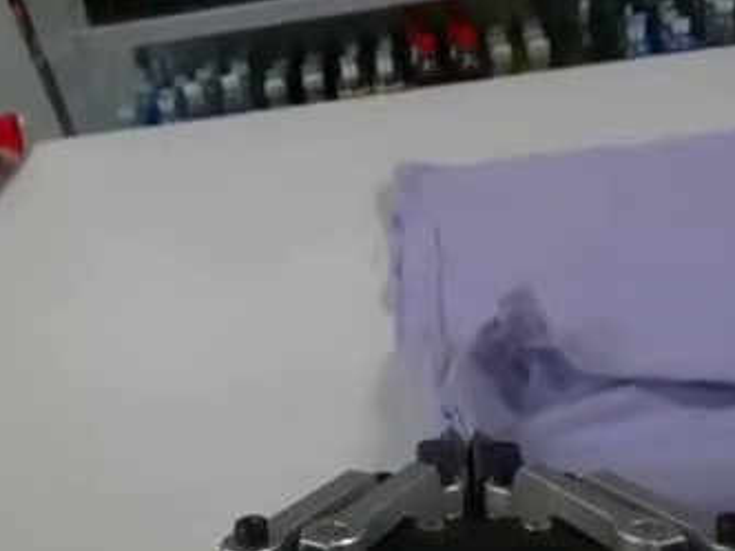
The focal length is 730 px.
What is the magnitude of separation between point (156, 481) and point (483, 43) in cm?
132.2

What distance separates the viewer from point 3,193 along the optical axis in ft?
1.894

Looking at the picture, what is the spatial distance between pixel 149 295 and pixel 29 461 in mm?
118

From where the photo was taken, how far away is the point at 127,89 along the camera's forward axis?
1.540 m

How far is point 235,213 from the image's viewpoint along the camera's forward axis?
48.2 cm

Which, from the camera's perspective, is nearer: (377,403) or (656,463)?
(656,463)

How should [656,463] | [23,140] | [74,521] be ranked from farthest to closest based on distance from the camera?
[23,140], [74,521], [656,463]

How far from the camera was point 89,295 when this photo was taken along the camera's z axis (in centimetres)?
43.1

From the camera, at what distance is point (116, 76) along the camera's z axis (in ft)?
4.913

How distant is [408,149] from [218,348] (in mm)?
215

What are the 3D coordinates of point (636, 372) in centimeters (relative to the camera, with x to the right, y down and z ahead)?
(10.6, 3.8, 27.9)

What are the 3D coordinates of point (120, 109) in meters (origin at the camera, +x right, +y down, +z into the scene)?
(-0.490, -0.331, 1.497)

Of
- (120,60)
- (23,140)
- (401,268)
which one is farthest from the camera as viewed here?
(120,60)

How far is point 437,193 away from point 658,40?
114.8 centimetres

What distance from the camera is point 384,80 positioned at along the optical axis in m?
1.395

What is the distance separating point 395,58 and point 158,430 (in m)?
1.210

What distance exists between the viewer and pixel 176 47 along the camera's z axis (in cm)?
161.1

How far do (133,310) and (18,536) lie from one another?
0.143m

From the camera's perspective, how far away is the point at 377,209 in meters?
0.451

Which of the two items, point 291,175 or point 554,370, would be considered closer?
point 554,370

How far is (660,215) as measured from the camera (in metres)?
0.380

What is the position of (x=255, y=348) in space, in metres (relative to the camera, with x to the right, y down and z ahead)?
(-0.054, 0.036, 0.363)
